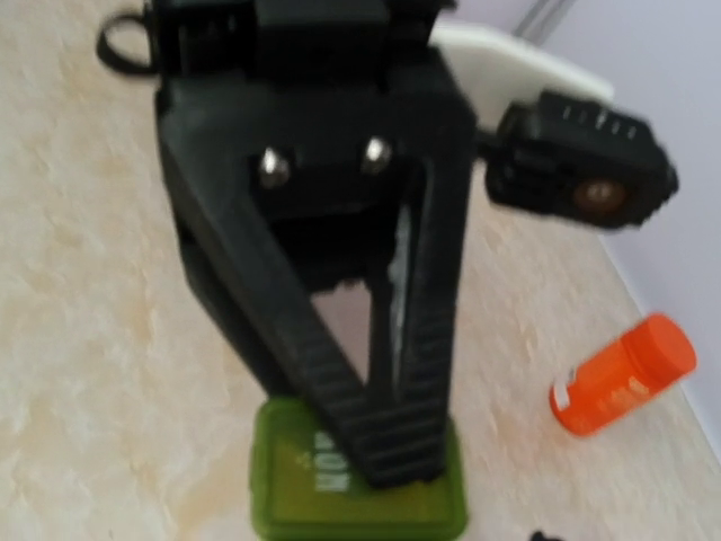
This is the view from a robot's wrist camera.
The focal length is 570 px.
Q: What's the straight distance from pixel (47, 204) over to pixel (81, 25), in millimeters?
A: Around 221 mm
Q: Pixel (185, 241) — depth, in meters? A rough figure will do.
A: Around 0.15 m
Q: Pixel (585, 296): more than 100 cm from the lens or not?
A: No
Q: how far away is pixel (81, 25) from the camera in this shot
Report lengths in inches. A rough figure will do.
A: Around 18 in
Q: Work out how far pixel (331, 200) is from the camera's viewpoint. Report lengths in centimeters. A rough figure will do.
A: Around 12 cm
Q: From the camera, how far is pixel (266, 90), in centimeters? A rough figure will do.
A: Around 11 cm
